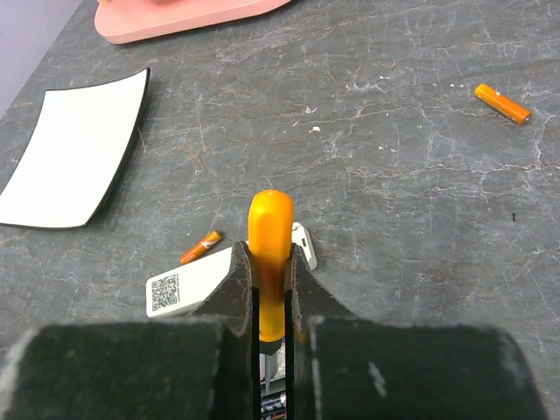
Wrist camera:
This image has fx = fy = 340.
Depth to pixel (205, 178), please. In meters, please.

0.346

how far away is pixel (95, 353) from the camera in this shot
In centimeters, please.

3.2

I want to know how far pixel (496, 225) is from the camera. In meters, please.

0.226

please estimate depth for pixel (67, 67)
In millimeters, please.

570

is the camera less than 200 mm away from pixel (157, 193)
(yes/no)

no

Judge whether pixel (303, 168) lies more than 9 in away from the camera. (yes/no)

yes

